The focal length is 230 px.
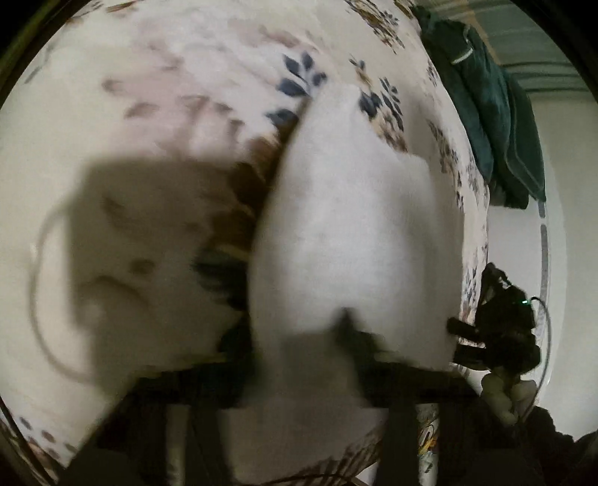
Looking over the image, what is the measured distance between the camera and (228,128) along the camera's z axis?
0.101 meters

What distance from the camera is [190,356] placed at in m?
0.094

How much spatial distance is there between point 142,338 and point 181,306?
25 millimetres

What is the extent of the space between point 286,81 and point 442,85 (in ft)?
1.995

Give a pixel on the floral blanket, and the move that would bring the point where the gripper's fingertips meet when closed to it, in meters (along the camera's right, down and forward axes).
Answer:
[168, 93], offset (-0.066, -0.114, -0.052)

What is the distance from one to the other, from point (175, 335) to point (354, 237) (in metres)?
0.114

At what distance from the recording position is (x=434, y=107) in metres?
0.343

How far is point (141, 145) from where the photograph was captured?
0.075 meters

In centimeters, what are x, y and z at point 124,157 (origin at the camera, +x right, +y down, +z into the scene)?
(-7.7, -4.2, 7.1)

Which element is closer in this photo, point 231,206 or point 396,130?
point 231,206

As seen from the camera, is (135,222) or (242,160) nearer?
(135,222)

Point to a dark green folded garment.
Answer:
(486, 108)

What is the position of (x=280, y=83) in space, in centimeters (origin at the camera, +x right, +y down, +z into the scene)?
(-1.4, -11.3, 12.2)

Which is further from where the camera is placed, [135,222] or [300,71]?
[300,71]

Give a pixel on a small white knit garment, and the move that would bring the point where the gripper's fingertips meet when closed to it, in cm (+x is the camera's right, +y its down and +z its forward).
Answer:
(355, 232), offset (3.4, -4.8, 0.8)

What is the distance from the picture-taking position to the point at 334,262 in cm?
12.7

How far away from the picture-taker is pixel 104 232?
69 mm

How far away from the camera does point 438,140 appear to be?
1.124 feet

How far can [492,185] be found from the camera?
27.15 inches

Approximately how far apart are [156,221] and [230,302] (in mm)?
53
